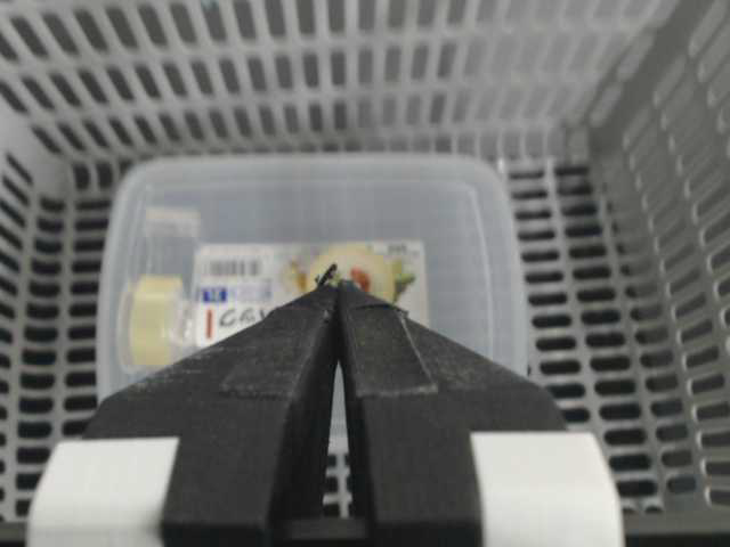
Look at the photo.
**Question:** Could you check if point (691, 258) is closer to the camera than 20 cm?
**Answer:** no

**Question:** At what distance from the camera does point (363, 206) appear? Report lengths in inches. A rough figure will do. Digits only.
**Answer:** 15

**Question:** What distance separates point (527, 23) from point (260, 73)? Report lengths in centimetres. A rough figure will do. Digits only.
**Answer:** 15

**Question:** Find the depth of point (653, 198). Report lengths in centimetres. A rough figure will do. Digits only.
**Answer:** 43

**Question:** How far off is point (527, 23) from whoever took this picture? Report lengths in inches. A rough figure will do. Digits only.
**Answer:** 15

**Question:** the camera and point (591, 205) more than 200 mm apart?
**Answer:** yes

